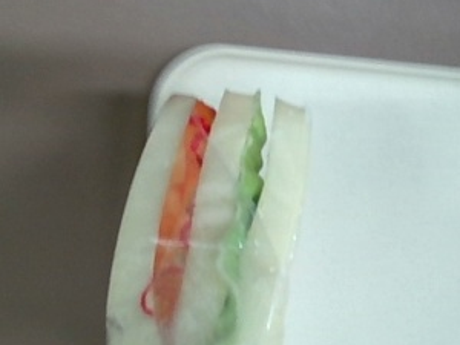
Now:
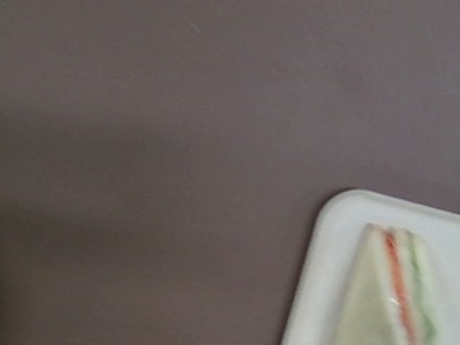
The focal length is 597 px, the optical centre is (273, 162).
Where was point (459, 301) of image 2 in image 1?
[395, 191]
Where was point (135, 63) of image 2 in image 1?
out of view
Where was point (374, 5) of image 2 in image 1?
out of view
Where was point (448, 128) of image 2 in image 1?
out of view
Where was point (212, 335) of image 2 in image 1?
[33, 305]
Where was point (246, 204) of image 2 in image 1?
[32, 100]
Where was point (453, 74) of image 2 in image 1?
out of view
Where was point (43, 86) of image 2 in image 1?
out of view
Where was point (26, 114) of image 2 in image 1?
out of view
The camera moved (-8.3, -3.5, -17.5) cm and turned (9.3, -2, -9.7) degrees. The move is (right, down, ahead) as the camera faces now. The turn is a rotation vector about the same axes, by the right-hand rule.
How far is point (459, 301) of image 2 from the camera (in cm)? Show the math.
Match in image 1: (395, 191)
Lens distortion: small
Corrected for the turn = (395, 191) rotated by (-9.3, 2, 9.7) degrees = (405, 313)
Shift in x = 405 − 459 = -54 px
Pixels from centre = 405 − 273 = 132 px
Depth = (focal length × move right − pixels from centre × move ahead) ÷ shift = (597 × (-8.3) − 132 × (-17.5)) ÷ (-54) = (-4955.1 − (-2310)) ÷ (-54) = -2645.1 ÷ (-54) = 49.0 cm
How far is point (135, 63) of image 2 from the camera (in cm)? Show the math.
Match in image 1: out of view, so can't triangulate
Depth ≈ 45.3 cm
